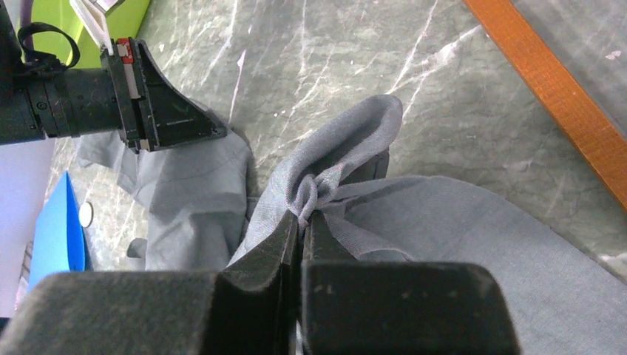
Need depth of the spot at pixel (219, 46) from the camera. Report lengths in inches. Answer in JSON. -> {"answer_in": 15.8}
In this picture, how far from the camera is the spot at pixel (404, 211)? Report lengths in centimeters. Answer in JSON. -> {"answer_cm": 23.7}
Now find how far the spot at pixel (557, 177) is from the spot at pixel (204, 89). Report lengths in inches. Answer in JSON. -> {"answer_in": 15.1}
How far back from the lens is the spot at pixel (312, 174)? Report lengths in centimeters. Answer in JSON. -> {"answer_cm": 15.3}
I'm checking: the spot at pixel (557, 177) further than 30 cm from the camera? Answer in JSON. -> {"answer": false}
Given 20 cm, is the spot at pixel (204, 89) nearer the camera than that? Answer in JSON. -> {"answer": false}
